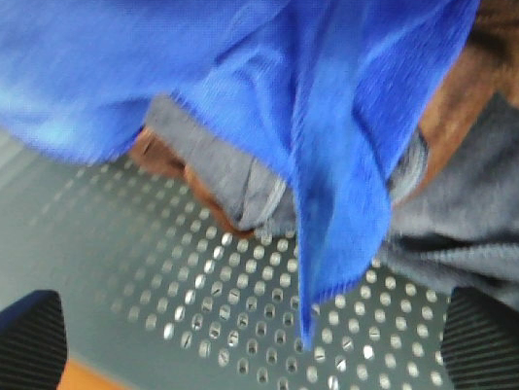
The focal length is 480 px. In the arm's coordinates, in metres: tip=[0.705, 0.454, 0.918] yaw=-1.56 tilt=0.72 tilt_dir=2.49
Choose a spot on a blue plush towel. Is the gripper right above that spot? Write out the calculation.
Blue plush towel: at (238, 73)
Going straight down, the gripper lands at: (394, 79)
Offset right in the picture: about -0.065 m
Offset up in the picture: about -0.020 m
Picture right, in the arm's axes = (cos(yaw), sin(yaw)) = (cos(-1.56), sin(-1.56)) = (0.011, -1.000)
Picture up, in the arm's axes = (-sin(yaw), cos(yaw)) = (1.000, 0.011)
Move = offset right * picture right + offset up * picture up = -0.065 * (0.011, -1.000) + (-0.020) * (1.000, 0.011) = (-0.021, 0.065) m
Target = tip + move = (0.705, 0.454) + (-0.021, 0.065) = (0.684, 0.519) m
Distance to move = sqrt((-0.021)^2 + 0.065^2) = 0.068 m
Lined up (within 0.02 m)? 0.068 >= 0.02, so no
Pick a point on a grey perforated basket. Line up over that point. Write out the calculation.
Grey perforated basket: at (238, 317)
Going straight down, the gripper lands at: (394, 79)
Offset right in the picture: about -0.030 m
Offset up in the picture: about -0.124 m
Picture right, in the arm's axes = (cos(yaw), sin(yaw)) = (cos(-1.56), sin(-1.56)) = (0.011, -1.000)
Picture up, in the arm's axes = (-sin(yaw), cos(yaw)) = (1.000, 0.011)
Move = offset right * picture right + offset up * picture up = -0.030 * (0.011, -1.000) + (-0.124) * (1.000, 0.011) = (-0.124, 0.029) m
Target = tip + move = (0.705, 0.454) + (-0.124, 0.029) = (0.581, 0.483) m
Distance to move = sqrt((-0.124)^2 + 0.029^2) = 0.127 m
Already lined up (within 0.02 m)? 0.127 >= 0.02, so no
